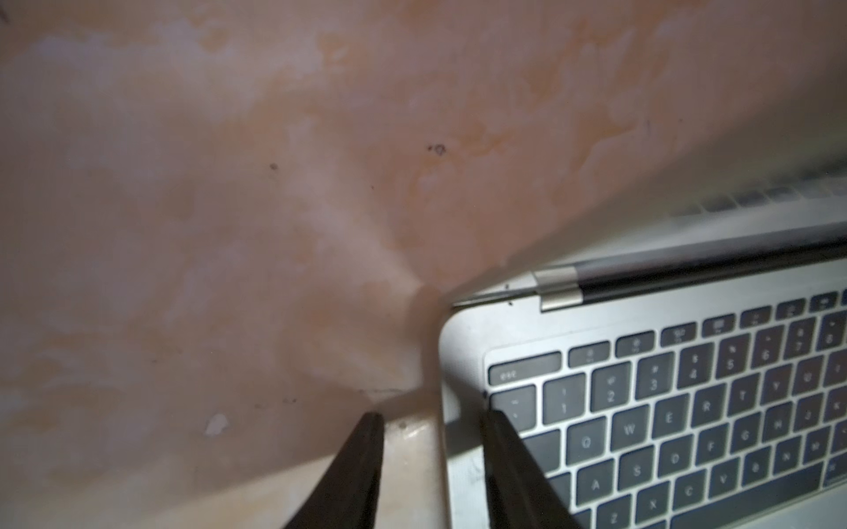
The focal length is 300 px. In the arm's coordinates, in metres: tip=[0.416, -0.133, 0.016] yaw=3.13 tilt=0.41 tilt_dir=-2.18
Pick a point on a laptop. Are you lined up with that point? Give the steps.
Laptop: at (654, 348)
Spot straight below the gripper: (423, 416)
Error right in the picture ≈ 0.085 m
Error up in the picture ≈ 0.018 m
Picture right, in the arm's axes = (cos(yaw), sin(yaw)) = (cos(3.13), sin(3.13)) = (-1.000, 0.012)
Picture up, in the arm's axes = (-sin(yaw), cos(yaw)) = (-0.012, -1.000)
Move = error right · picture right + error up · picture up = 0.085 · (-1.000, 0.012) + 0.018 · (-0.012, -1.000) = (-0.085, -0.017) m
New position = tip + move = (0.416, -0.133) + (-0.085, -0.017) = (0.331, -0.150) m
Distance to move = √((-0.085)² + (-0.017)²) = 0.087 m
Lined up (within 0.02 m)? 0.087 ≥ 0.02, so no
